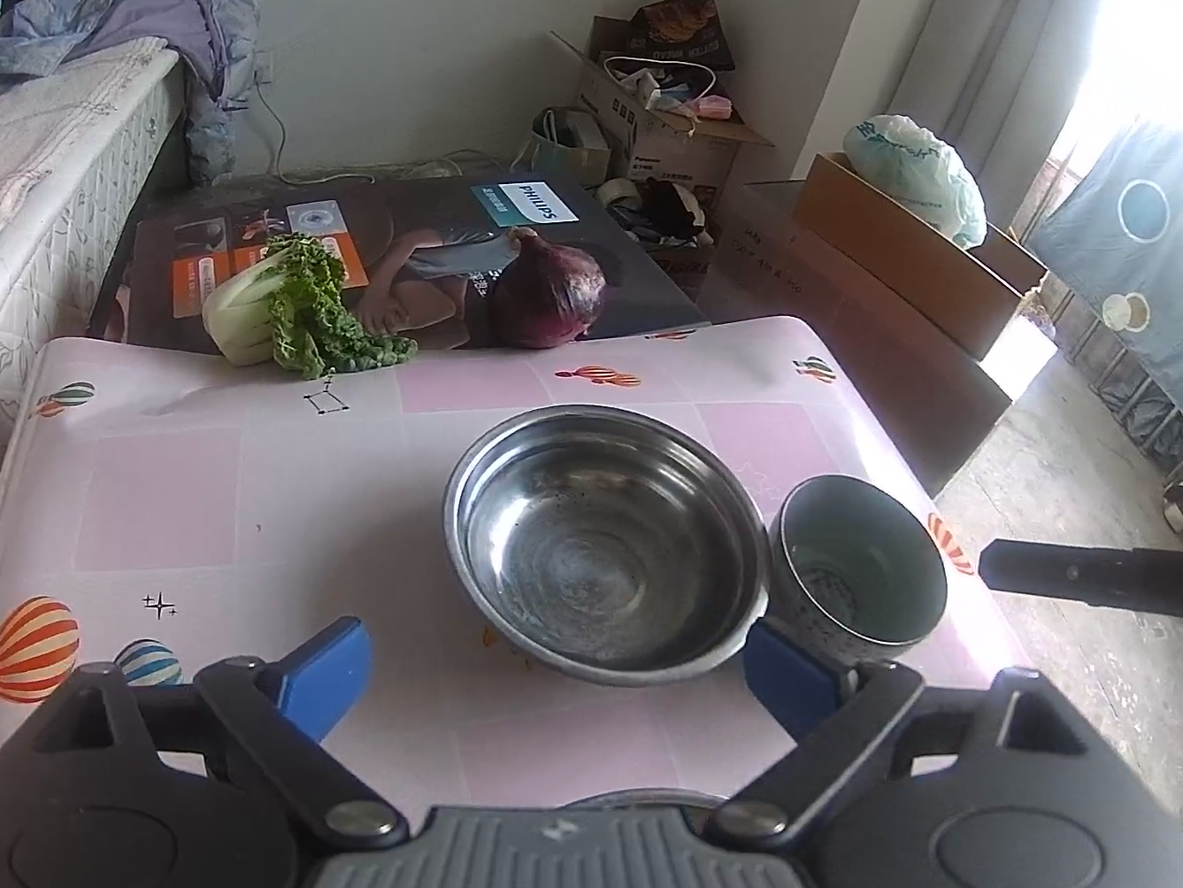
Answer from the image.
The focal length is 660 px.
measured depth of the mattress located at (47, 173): 50 centimetres
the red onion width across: 9 centimetres
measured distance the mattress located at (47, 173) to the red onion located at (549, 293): 57 centimetres
